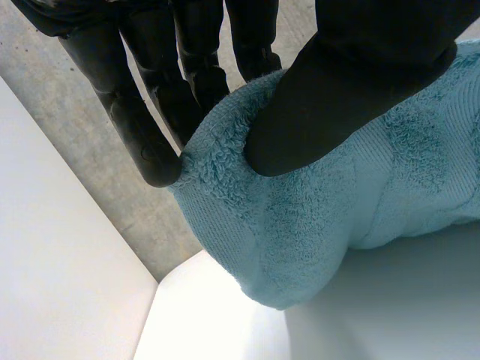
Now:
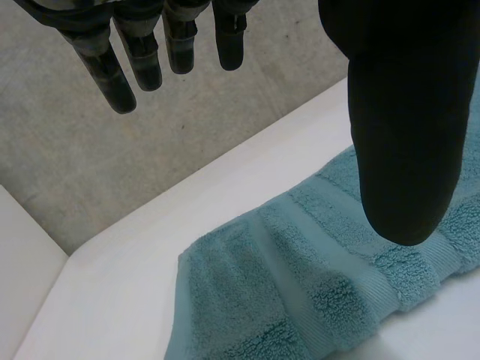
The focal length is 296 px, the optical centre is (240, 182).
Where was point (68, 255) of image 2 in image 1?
[158, 282]
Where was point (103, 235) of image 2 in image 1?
[189, 263]
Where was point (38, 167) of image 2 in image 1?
[135, 199]
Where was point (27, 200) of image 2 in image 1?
[125, 229]
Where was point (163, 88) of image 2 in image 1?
hidden
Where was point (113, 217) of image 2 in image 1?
[198, 246]
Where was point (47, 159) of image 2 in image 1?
[142, 191]
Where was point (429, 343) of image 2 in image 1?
out of view
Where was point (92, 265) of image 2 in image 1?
[184, 292]
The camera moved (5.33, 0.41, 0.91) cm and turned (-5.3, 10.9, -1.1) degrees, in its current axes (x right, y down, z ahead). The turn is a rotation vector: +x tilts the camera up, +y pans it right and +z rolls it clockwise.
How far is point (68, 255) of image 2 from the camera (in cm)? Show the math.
Same point in image 1: (158, 282)
Lens distortion: small
With the camera's turn undone = (158, 282) rotated by (5.3, -10.9, 1.1) degrees = (95, 256)
Disparity in x = 95 − 68 = 27 px
Pixels from centre = 95 − 240 = -145 px
Depth = (focal length × move right − pixels from centre × move ahead) ÷ disparity = (296 × 5.33 − (-145) × 0.91) ÷ 27 = (1577.68 − (-131.95)) ÷ 27 = 1709.63 ÷ 27 = 63.3 cm
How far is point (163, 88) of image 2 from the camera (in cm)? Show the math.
Same point in image 1: hidden, so can't triangulate
Depth ≈ 61.4 cm
